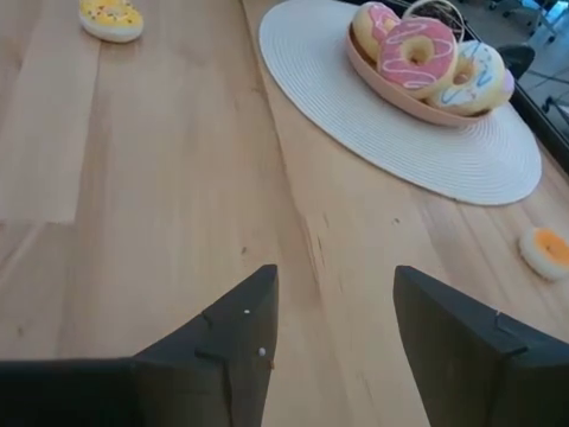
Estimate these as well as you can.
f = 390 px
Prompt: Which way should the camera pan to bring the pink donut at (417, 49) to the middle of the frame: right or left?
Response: Right

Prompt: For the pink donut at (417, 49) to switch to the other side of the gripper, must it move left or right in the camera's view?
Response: Left

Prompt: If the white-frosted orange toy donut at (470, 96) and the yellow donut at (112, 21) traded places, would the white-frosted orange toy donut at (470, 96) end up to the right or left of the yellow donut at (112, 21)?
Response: Left

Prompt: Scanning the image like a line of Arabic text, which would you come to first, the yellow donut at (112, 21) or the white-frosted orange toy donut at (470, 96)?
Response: The white-frosted orange toy donut

